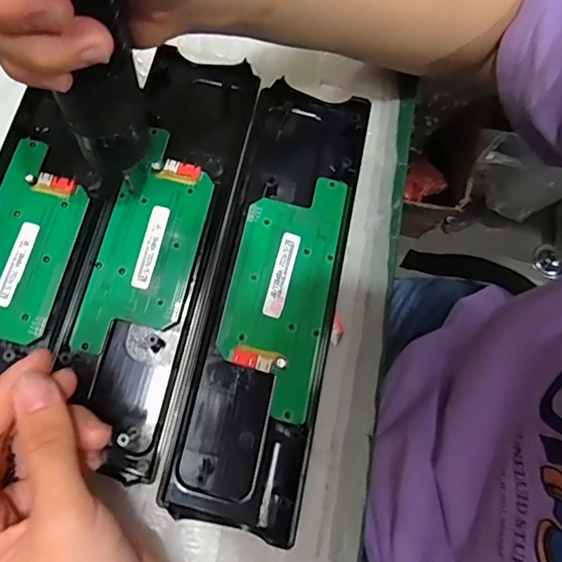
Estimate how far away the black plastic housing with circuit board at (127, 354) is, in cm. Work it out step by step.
Edges: (208, 67), (108, 470)
Real size ≈ 24.2 cm
Size in pixels = √((208 - 108)² + (470 - 67)²) = 415 px
Focal length ≈ 490 px
Distance = focal length · real size / size in pixels = 490 · 24.2 / 415 = 28.6 cm
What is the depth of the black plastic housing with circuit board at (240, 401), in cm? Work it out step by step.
Edges: (317, 99), (225, 526)
Real size ≈ 24.7 cm
Size in pixels = √((317 - 225)² + (526 - 99)²) = 437 px
Distance = focal length · real size / size in pixels = 490 · 24.7 / 437 = 27.7 cm
